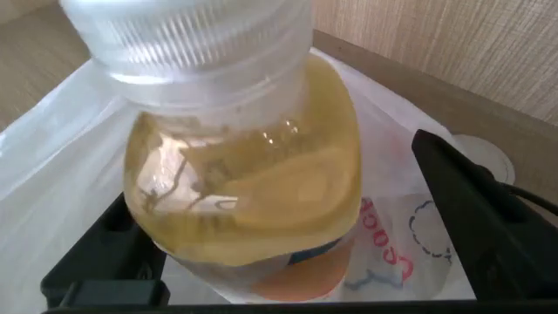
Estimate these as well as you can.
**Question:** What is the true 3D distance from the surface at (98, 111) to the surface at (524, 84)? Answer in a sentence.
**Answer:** The distance is about 36.5cm.

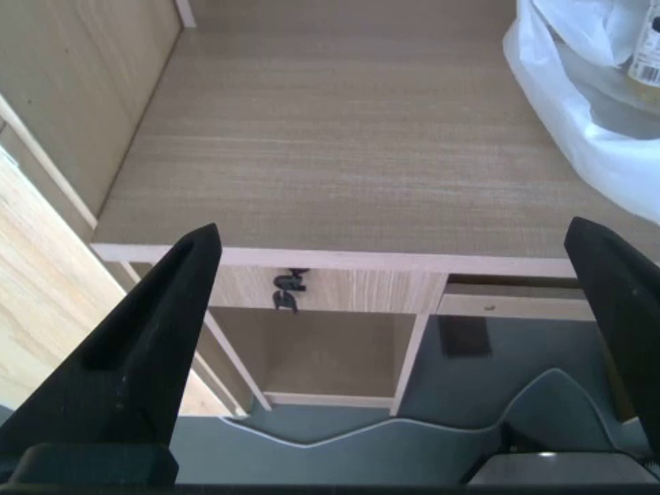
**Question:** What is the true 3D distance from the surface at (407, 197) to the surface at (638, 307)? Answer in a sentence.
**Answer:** The distance is about 31.8cm.

